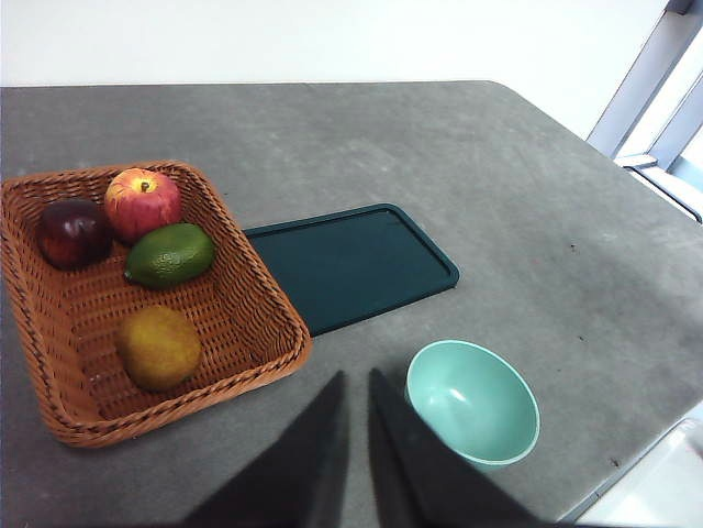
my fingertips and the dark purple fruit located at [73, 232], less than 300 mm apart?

No.

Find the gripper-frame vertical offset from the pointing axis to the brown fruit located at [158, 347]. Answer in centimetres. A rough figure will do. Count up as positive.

-12

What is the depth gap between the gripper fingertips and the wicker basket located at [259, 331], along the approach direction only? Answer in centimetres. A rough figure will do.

30

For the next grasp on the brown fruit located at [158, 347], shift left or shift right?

left

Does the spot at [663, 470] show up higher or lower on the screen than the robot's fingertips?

Lower.

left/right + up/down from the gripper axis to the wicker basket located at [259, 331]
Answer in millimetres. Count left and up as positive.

91, -143

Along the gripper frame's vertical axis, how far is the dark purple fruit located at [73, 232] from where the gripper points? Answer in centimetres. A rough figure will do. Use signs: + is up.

-6

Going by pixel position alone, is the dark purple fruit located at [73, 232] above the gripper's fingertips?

Yes.

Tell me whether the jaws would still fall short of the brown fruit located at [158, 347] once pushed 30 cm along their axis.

No.

